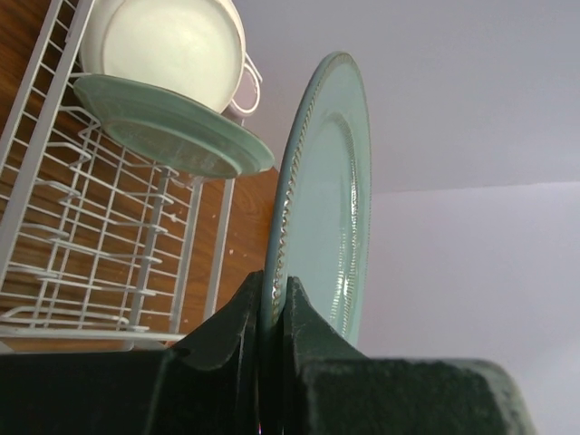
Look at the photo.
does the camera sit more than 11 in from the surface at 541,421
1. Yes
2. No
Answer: 1. Yes
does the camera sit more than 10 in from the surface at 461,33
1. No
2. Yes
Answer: 2. Yes
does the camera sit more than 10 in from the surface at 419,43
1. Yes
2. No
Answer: 1. Yes
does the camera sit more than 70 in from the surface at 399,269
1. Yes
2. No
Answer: 2. No
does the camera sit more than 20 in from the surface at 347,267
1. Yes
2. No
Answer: 2. No
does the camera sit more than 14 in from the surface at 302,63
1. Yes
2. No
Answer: 1. Yes
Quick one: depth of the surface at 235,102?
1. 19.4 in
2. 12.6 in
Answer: 1. 19.4 in
